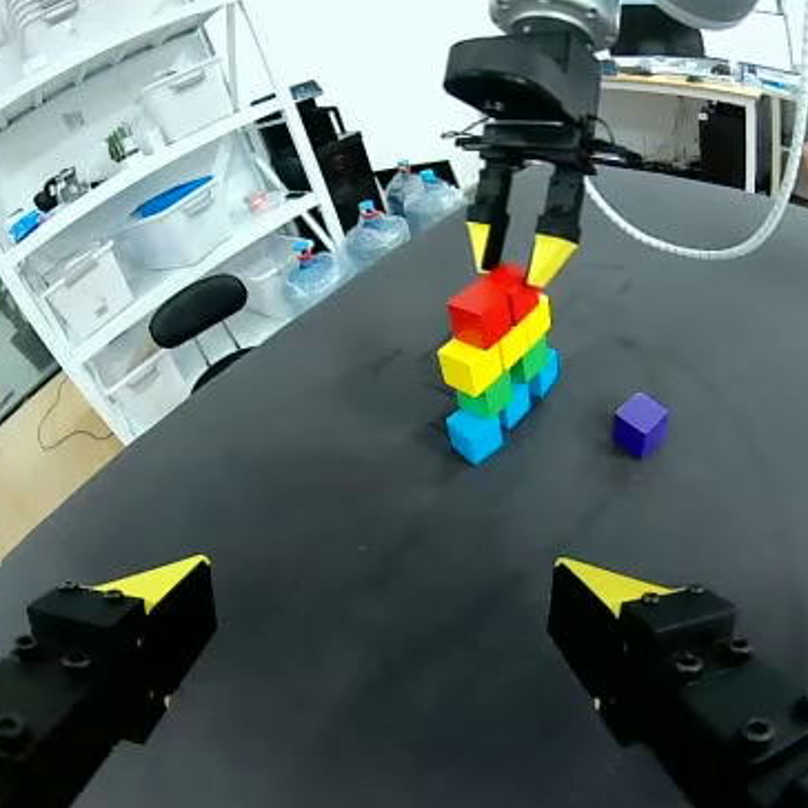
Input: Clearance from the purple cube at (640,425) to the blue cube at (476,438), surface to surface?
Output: about 8.5 cm
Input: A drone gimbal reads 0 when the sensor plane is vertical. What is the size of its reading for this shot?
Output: about 42°
